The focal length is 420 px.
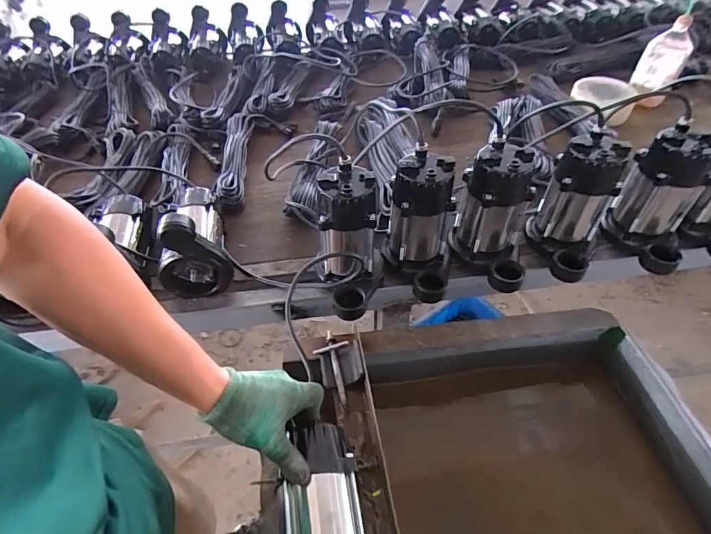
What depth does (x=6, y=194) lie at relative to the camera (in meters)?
0.30

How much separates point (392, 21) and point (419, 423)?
47.48 inches

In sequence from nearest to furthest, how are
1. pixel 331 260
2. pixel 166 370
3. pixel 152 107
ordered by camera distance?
pixel 166 370, pixel 331 260, pixel 152 107

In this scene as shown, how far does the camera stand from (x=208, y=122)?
103.8cm

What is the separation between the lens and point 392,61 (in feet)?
4.09

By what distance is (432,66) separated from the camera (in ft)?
3.78

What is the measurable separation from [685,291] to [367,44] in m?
1.51

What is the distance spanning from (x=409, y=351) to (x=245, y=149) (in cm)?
61.3

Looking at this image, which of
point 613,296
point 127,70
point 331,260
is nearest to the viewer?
point 331,260

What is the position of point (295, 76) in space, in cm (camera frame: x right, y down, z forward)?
(-17.5, -55.1, 121.8)

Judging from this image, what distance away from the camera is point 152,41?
4.132 feet

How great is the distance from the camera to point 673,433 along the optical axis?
2.027 feet

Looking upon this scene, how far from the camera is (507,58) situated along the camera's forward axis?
129.7 centimetres

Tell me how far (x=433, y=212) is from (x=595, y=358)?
394mm

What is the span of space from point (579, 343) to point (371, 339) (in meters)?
0.35

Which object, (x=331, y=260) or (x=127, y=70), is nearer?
(x=331, y=260)

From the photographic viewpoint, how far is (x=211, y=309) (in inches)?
27.95

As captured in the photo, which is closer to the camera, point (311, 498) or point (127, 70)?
point (311, 498)

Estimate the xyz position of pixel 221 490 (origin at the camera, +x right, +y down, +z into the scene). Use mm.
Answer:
(-399, 661, 1232)

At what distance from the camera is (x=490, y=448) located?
80.0 cm

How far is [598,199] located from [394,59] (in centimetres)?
77.5

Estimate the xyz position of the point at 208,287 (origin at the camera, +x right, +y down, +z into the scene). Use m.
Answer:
(-0.258, 0.036, 0.721)

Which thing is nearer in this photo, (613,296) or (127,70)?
(127,70)
